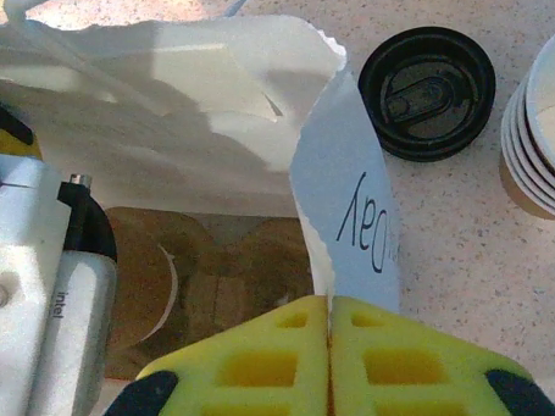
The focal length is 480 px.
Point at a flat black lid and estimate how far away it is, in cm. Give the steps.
Pixel: (428, 93)
Endpoints: (406, 31), (456, 153)
Size in the image = sqrt((456 - 406)^2 + (153 - 31)^2) = 132 px
Real size ≈ 9.1 cm
Distance = focal length * real size / size in the image = 480 * 9.1 / 132 = 33.1 cm
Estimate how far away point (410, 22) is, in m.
0.38
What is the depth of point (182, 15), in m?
0.42
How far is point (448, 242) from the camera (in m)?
0.33
